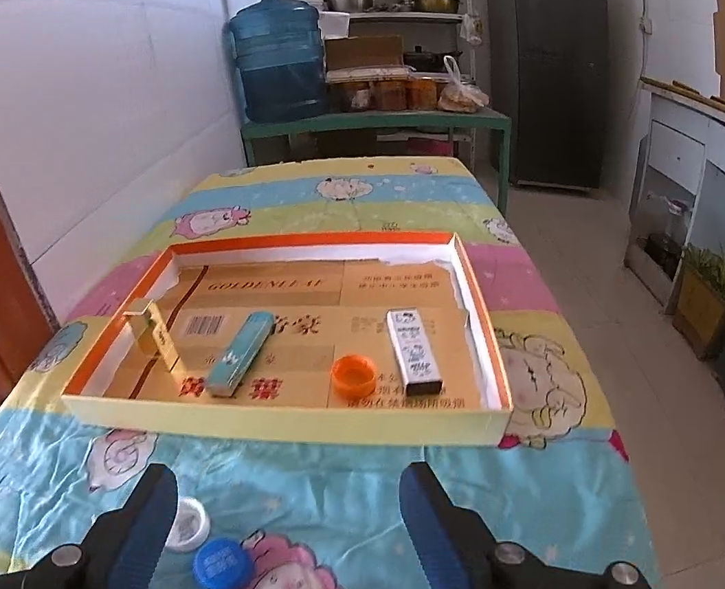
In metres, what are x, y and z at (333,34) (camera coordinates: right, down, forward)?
(-0.063, -0.986, 1.374)

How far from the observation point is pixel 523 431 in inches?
9.85

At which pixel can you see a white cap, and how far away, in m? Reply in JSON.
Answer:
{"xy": [190, 523], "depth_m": 0.190}

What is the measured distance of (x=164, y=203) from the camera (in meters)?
0.66

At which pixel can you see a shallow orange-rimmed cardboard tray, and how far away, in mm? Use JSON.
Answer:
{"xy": [289, 420], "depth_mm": 232}

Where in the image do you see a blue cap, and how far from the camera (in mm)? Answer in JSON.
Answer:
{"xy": [222, 564], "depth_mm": 166}

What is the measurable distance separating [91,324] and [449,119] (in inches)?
44.30

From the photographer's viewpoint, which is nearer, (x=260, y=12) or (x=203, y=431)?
(x=203, y=431)

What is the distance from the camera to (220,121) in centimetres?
98.4

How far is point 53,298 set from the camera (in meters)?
0.36

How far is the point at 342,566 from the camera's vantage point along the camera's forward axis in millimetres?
179

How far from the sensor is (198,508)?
194mm

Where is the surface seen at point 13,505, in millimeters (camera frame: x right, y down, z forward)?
(-236, 138, 187)

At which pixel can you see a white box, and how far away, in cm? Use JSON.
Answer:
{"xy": [413, 350], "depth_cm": 29.7}

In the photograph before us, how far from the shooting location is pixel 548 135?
2.04m

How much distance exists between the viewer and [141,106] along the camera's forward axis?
0.58 meters

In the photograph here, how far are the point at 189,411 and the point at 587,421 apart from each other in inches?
10.40

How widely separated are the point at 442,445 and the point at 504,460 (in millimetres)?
41

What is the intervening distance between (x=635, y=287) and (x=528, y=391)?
146.5 centimetres

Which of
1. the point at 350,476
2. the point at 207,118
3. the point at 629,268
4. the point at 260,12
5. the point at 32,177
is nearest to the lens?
the point at 350,476

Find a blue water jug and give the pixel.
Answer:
[282, 61]

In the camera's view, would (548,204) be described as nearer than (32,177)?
No
